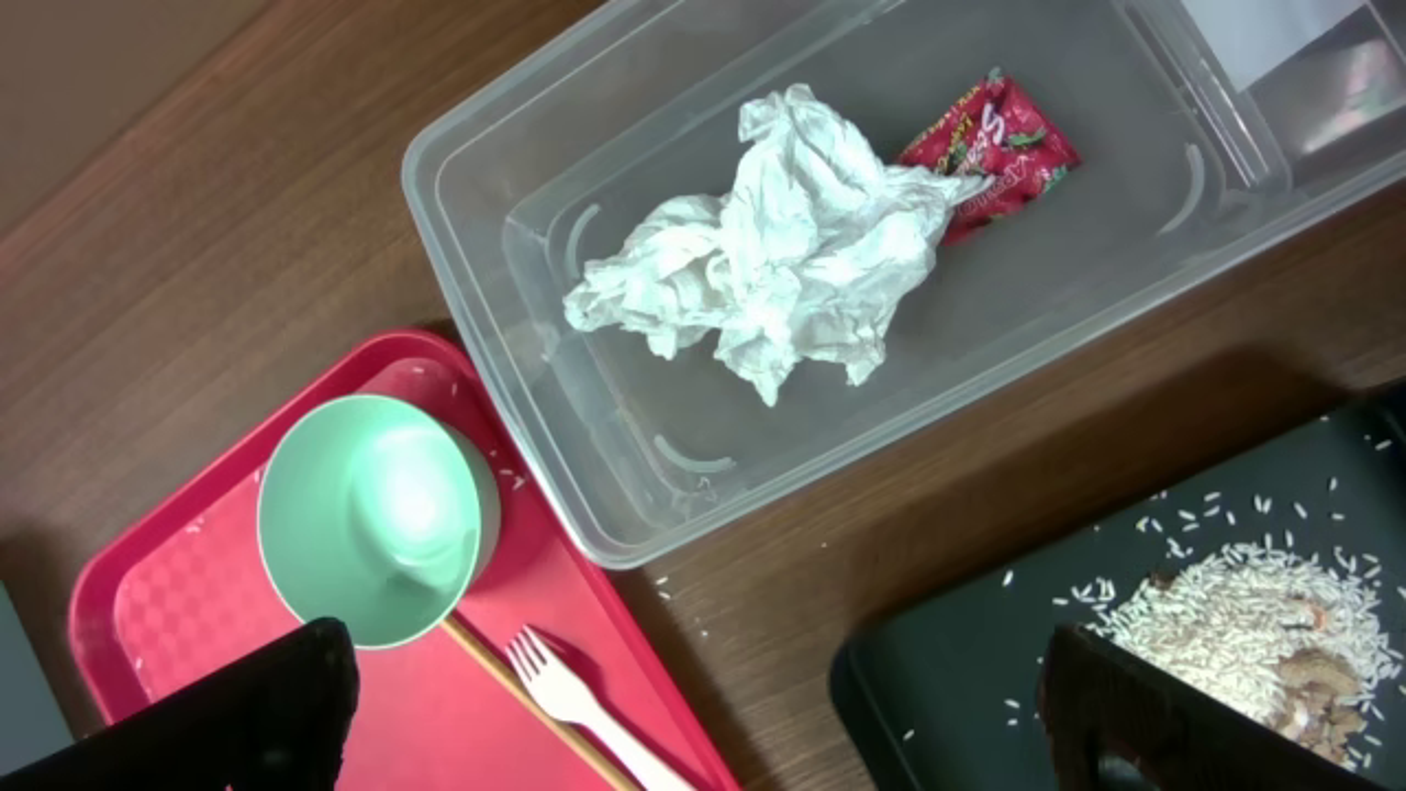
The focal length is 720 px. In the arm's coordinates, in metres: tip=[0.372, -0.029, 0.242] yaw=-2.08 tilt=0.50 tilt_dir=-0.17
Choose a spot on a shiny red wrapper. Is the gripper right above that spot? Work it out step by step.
Shiny red wrapper: pixel (994, 139)
Spot straight below the gripper: (791, 490)
Offset right in the picture: about 0.087 m
Offset up in the picture: about 0.155 m
Picture right, in the arm's axes = (cos(yaw), sin(yaw)) = (cos(-2.08), sin(-2.08)) = (-0.487, -0.873)
Picture up, in the arm's axes = (-sin(yaw), cos(yaw)) = (0.873, -0.487)
Move = offset right * picture right + offset up * picture up = 0.087 * (-0.487, -0.873) + 0.155 * (0.873, -0.487) = (0.093, -0.151) m
New position = tip + move = (0.372, -0.029) + (0.093, -0.151) = (0.465, -0.180) m
Length of the move = sqrt(0.093^2 + (-0.151)^2) = 0.177 m
Lined up (within 0.02 m)? 0.177 >= 0.02, so no
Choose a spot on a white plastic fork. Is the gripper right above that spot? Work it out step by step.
White plastic fork: pixel (559, 691)
Spot straight below the gripper: (791, 490)
Offset right in the picture: about -0.115 m
Offset up in the picture: about -0.102 m
Picture right, in the arm's axes = (cos(yaw), sin(yaw)) = (cos(-2.08), sin(-2.08)) = (-0.487, -0.873)
Picture up, in the arm's axes = (-sin(yaw), cos(yaw)) = (0.873, -0.487)
Move = offset right * picture right + offset up * picture up = -0.115 * (-0.487, -0.873) + (-0.102) * (0.873, -0.487) = (-0.033, 0.150) m
New position = tip + move = (0.372, -0.029) + (-0.033, 0.150) = (0.339, 0.121) m
Length of the move = sqrt((-0.033)^2 + 0.150^2) = 0.154 m
Lined up (within 0.02 m)? 0.154 >= 0.02, so no
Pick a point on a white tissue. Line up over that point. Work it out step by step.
White tissue: pixel (783, 262)
Spot straight below the gripper: (791, 490)
Offset right in the picture: about -0.002 m
Offset up in the picture: about 0.101 m
Picture right, in the arm's axes = (cos(yaw), sin(yaw)) = (cos(-2.08), sin(-2.08)) = (-0.487, -0.873)
Picture up, in the arm's axes = (-sin(yaw), cos(yaw)) = (0.873, -0.487)
Move = offset right * picture right + offset up * picture up = -0.002 * (-0.487, -0.873) + 0.101 * (0.873, -0.487) = (0.089, -0.047) m
New position = tip + move = (0.372, -0.029) + (0.089, -0.047) = (0.461, -0.076) m
Length of the move = sqrt(0.089^2 + (-0.047)^2) = 0.101 m
Lined up already (within 0.02 m)? 0.101 >= 0.02, so no
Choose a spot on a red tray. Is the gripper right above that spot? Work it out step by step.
Red tray: pixel (172, 607)
Spot straight below the gripper: (791, 490)
Offset right in the picture: about -0.355 m
Offset up in the picture: about -0.078 m
Picture right, in the arm's axes = (cos(yaw), sin(yaw)) = (cos(-2.08), sin(-2.08)) = (-0.487, -0.873)
Picture up, in the arm's axes = (-sin(yaw), cos(yaw)) = (0.873, -0.487)
Move = offset right * picture right + offset up * picture up = -0.355 * (-0.487, -0.873) + (-0.078) * (0.873, -0.487) = (0.105, 0.348) m
New position = tip + move = (0.372, -0.029) + (0.105, 0.348) = (0.477, 0.319) m
Length of the move = sqrt(0.105^2 + 0.348^2) = 0.363 m
Lined up (within 0.02 m)? 0.363 >= 0.02, so no
